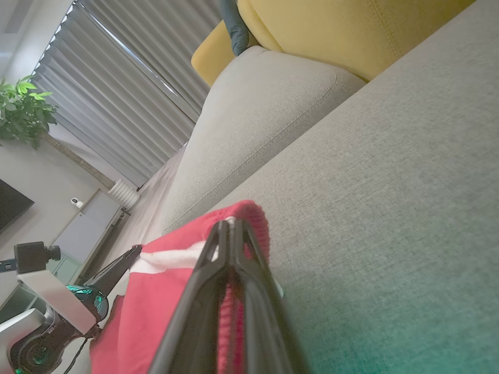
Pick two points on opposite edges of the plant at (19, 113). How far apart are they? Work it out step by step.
Real span ≈ 69.6 cm
Edge pixels: (19, 79), (19, 141)
Apparent span = 141 − 79 = 62 px
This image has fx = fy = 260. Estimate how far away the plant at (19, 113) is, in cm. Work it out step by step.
Depth = focal length × real span ÷ apparent span = 260 × 69.6 ÷ 62 = 291.9 cm
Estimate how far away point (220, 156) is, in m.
0.572
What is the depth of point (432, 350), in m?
0.090
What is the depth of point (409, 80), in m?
0.212
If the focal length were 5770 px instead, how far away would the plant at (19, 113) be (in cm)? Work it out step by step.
Depth = focal length × real span ÷ apparent span = 5770 × 69.6 ÷ 62 = 6477.3 cm
